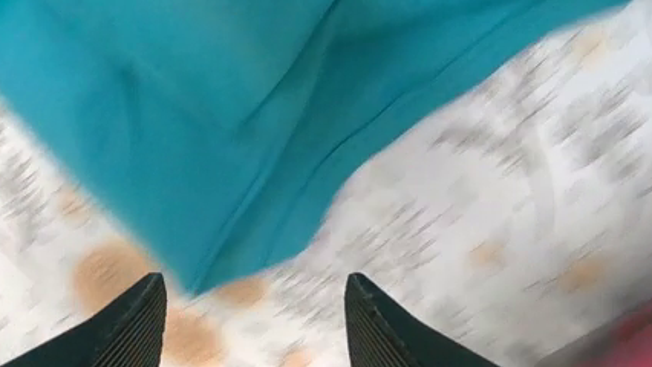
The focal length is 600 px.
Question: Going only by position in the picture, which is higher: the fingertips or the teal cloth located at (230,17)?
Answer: the teal cloth located at (230,17)

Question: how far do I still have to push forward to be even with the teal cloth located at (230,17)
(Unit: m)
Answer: 0.104

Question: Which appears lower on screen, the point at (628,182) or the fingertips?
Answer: the fingertips

